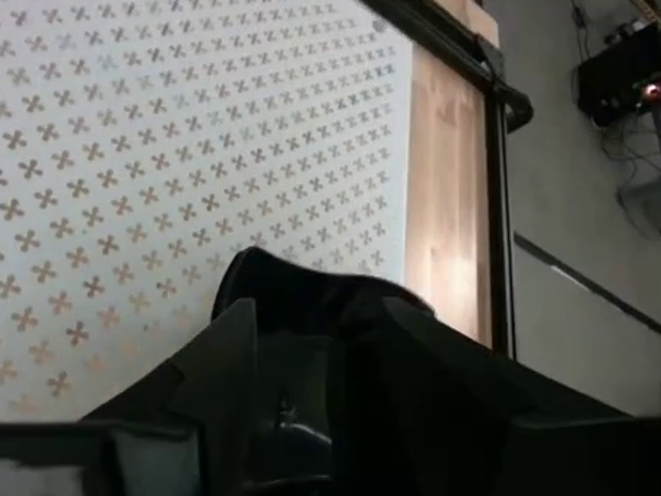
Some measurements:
**Question:** distance from camera to the point at x=603, y=34 (cm)?
**Answer:** 381.1 centimeters, roughly.

**Question:** distance from camera to the point at x=203, y=120 (cm)?
**Answer:** 20.0 centimeters, roughly.

**Question:** distance from camera to the point at x=588, y=44 (cm)?
**Answer:** 366.3 centimeters, roughly.

**Question:** distance from camera to the point at x=480, y=47 (cm)?
**Answer:** 68.1 centimeters, roughly.

**Question:** distance from camera to the point at x=466, y=238 (cm)?
**Answer:** 55.9 centimeters, roughly.

**Question:** distance from camera to the point at x=409, y=312 (cm)?
**Answer:** 10.5 centimeters, roughly.

**Question:** What distance is the point at x=488, y=291 from the camera at (cm)?
**Answer:** Roughly 55.3 centimeters.

**Question:** Tell me the distance between the point at x=588, y=44 and the point at x=603, y=34. [cm]
**Answer:** I'd say 27.0 centimeters.

